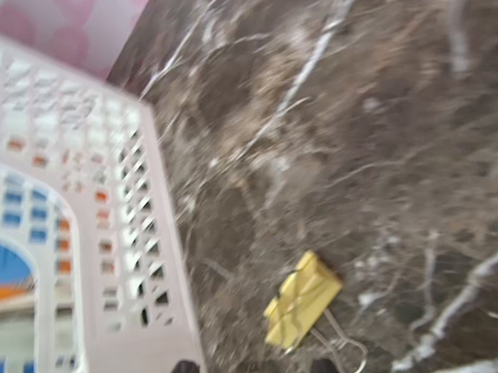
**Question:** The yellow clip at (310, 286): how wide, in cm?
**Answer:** 2.8

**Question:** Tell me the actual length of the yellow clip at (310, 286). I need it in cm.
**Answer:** 5.5

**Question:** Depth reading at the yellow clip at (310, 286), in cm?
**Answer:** 17.6

